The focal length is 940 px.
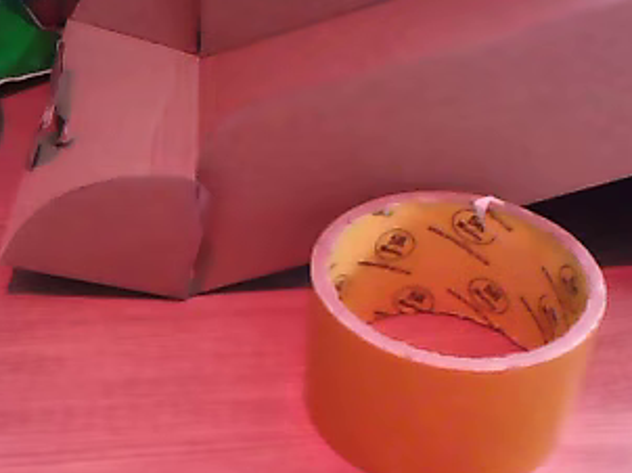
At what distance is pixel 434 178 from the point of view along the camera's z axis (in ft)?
1.01

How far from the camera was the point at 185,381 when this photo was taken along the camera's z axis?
288mm

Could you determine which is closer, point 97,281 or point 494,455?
point 494,455

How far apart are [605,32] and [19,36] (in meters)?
0.30

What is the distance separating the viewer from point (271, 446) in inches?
10.53

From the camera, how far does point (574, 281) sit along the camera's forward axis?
0.878 feet

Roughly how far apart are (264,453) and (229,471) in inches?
0.46

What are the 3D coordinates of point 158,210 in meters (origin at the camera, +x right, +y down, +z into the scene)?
(-0.052, -0.008, 0.313)

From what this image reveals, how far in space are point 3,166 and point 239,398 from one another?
0.528ft

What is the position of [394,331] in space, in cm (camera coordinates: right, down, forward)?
(2.6, 3.2, 31.1)

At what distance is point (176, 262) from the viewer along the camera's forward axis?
32.4cm

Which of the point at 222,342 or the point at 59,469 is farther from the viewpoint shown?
the point at 222,342

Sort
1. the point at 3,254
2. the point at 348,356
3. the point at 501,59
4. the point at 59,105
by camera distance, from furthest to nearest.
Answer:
the point at 59,105 > the point at 3,254 > the point at 501,59 > the point at 348,356

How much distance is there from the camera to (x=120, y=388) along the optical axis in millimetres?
286

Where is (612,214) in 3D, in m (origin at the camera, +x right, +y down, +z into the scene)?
(0.112, -0.008, 0.357)

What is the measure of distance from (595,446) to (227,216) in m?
0.14

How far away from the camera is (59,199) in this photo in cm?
31.1

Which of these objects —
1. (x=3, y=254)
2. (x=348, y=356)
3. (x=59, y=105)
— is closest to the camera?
(x=348, y=356)

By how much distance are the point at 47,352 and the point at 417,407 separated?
4.87 inches

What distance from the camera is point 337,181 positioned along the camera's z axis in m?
0.32

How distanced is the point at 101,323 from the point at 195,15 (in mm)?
184

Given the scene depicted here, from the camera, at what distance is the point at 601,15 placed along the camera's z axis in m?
0.28

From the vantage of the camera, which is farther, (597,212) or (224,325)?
(597,212)
